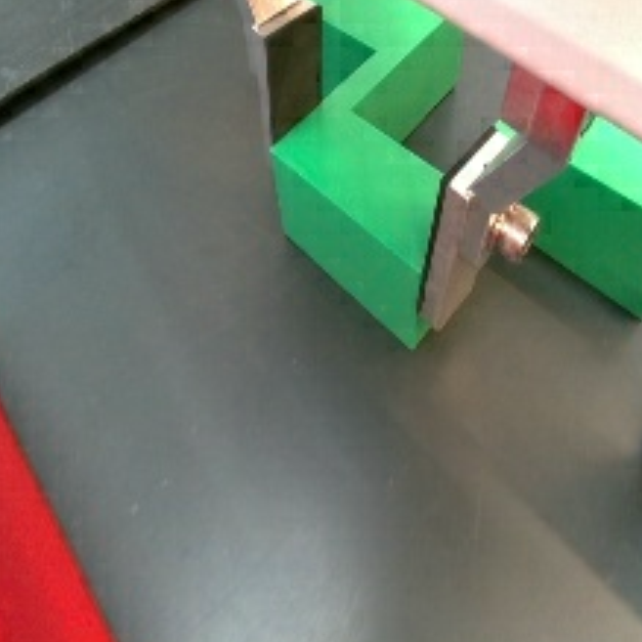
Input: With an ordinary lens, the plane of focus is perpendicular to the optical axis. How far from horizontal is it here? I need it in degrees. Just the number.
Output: 36
